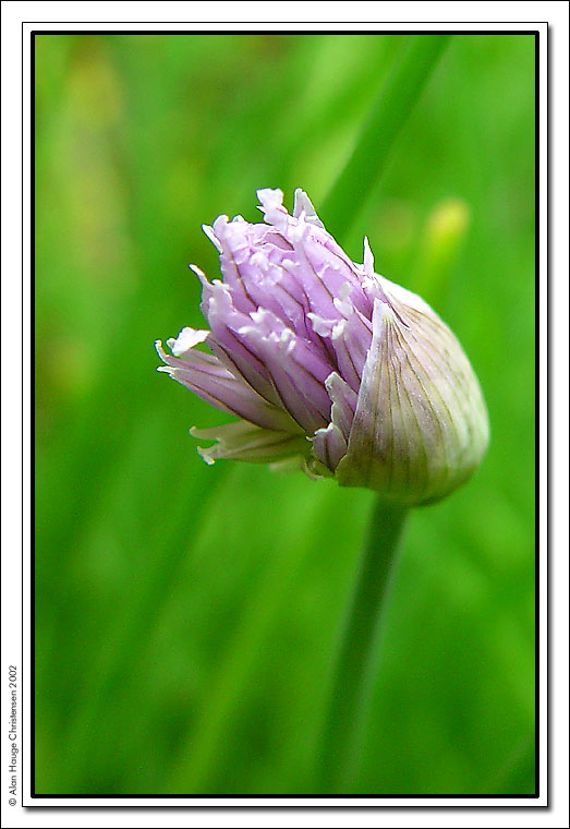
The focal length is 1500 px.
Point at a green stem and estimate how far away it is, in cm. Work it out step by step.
Location: (360, 650)
Edges: (327, 792), (388, 504)
Apparent span = √((388 - 327)² + (792 - 504)²) = 294 px
Physical span ≈ 2.1 cm
Distance from the camera = focal length × physical span / apparent span = 1500 × 2.1 / 294 = 10.7 cm
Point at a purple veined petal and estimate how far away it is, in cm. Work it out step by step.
Location: (222, 388)
Edges: (155, 344), (298, 431)
Apparent span = √((298 - 155)² + (431 - 344)²) = 167 px
Physical span ≈ 1.1 cm
Distance from the camera = focal length × physical span / apparent span = 1500 × 1.1 / 167 = 9.9 cm
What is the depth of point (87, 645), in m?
0.14
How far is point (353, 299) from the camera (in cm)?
9.5
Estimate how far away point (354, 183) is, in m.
0.11
